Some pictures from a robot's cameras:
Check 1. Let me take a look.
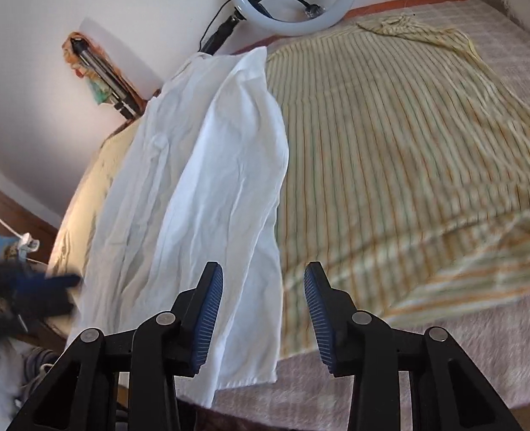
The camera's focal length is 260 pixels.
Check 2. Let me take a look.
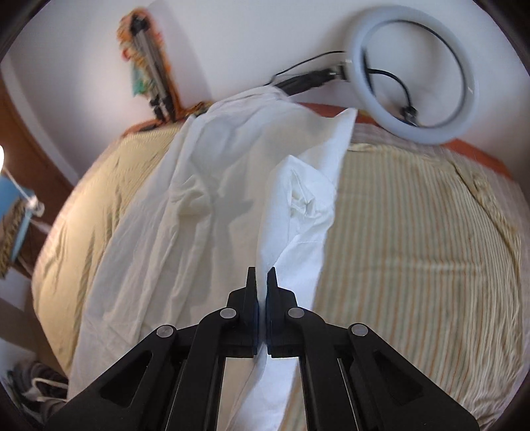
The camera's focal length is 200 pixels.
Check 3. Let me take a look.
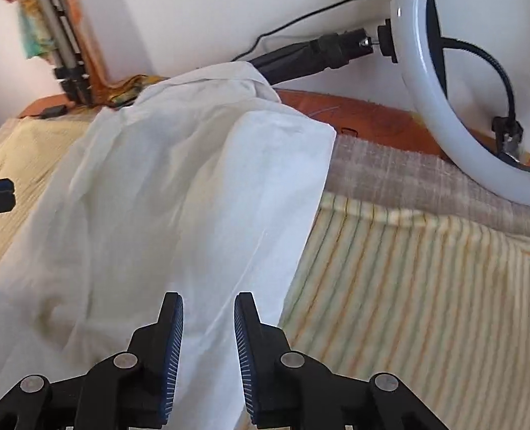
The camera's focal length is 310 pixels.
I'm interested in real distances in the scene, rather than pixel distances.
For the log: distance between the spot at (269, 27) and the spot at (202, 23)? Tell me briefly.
Just about 3.2 in.
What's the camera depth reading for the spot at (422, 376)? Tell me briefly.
Depth: 6.4 in.
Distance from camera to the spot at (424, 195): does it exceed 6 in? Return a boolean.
true
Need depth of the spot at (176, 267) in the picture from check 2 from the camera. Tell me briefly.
9.0 in or so.
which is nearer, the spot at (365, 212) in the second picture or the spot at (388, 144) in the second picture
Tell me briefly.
Going with the spot at (365, 212) in the second picture.
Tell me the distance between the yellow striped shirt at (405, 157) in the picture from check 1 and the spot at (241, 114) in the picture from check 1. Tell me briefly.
My estimate is 8.6 in.
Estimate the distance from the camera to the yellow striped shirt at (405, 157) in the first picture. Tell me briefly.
8.0 in.
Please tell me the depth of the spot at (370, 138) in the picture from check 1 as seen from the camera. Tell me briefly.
9.1 in, roughly.
